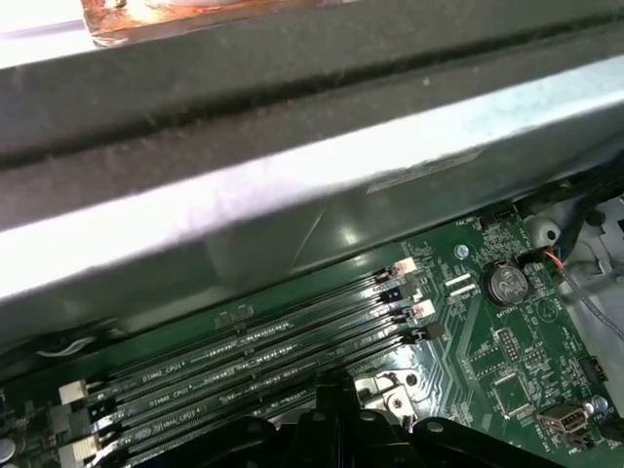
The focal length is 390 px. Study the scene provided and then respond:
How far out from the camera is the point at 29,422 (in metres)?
0.15

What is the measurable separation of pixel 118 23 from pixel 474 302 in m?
0.24

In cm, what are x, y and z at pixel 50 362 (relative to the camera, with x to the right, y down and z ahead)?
(-10.5, 5.0, 15.3)

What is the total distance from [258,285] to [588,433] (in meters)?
0.17

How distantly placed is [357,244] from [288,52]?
145 millimetres

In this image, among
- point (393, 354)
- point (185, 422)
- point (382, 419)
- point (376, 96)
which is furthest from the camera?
point (393, 354)

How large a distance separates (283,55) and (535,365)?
0.21m

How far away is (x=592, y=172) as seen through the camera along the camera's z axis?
23.5 cm

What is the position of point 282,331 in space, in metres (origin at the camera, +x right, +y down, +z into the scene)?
(-0.014, 0.042, 0.174)

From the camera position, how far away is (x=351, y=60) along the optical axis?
3.7cm

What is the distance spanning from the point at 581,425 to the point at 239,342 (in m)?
0.16

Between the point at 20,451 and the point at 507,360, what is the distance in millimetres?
215

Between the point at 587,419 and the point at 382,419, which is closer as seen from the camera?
the point at 382,419

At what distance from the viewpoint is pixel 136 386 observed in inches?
6.25

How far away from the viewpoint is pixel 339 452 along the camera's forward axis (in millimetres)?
95

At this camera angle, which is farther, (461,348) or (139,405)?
(461,348)

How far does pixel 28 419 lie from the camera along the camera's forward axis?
0.15m

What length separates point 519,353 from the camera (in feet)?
0.63

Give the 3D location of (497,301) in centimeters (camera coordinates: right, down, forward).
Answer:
(9.3, 3.2, 19.2)

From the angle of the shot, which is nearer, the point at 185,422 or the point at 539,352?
the point at 185,422

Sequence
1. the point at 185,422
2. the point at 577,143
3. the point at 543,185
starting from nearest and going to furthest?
the point at 577,143 → the point at 185,422 → the point at 543,185

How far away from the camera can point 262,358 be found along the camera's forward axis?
170 mm

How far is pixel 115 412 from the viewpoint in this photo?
153 mm
